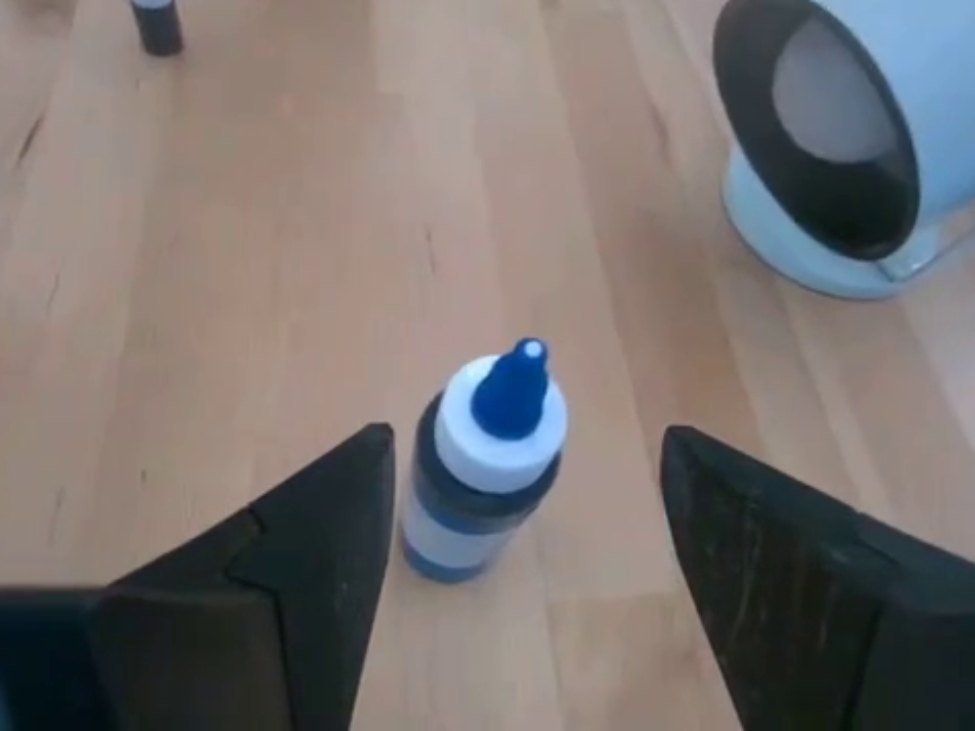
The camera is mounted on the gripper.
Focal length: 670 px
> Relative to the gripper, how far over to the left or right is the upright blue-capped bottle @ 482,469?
Left: 0.8 cm.
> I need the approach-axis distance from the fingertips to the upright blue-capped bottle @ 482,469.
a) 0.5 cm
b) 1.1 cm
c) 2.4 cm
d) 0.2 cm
c
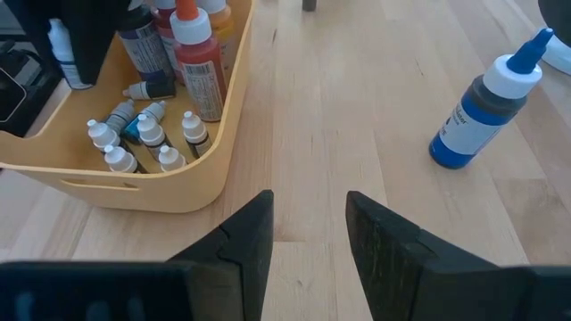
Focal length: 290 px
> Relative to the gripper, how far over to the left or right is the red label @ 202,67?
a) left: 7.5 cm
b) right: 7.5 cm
a
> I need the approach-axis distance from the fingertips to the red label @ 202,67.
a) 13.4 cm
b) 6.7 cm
a
